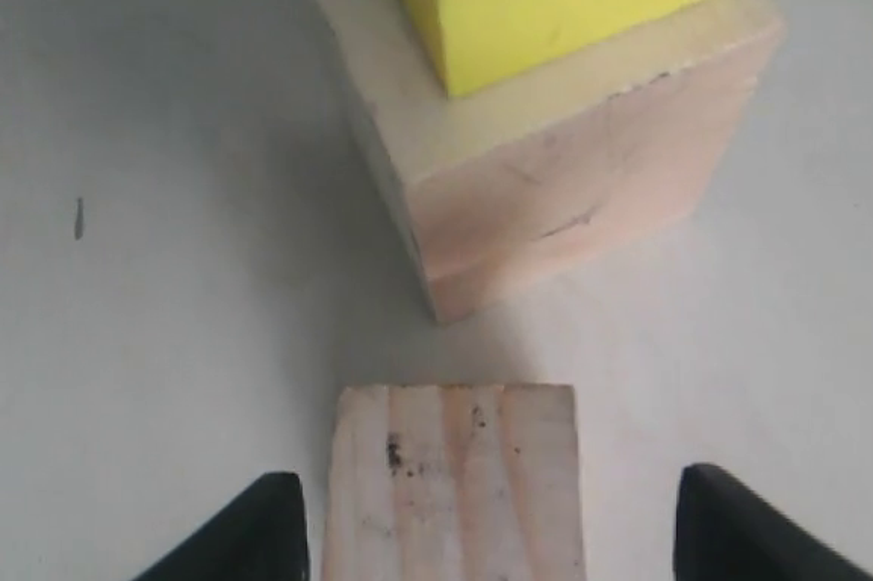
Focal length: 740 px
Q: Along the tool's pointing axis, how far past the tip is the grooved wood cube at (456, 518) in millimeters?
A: 20mm
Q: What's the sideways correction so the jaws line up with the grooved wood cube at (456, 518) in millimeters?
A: 6mm left
